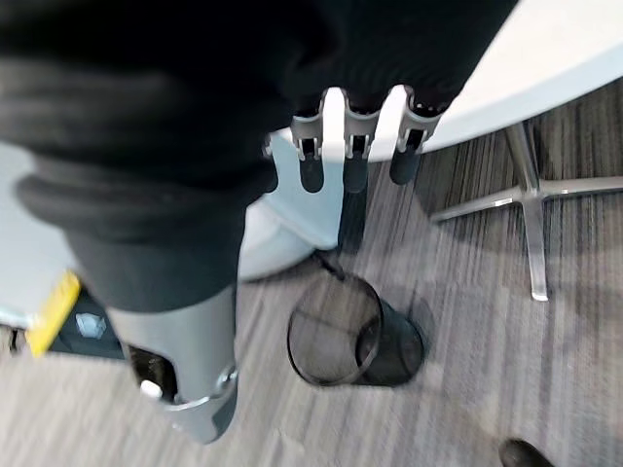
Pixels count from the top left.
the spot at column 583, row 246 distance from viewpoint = 61 cm
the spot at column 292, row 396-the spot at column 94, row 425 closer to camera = The spot at column 292, row 396
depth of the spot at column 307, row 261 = 95 cm
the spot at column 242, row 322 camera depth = 98 cm
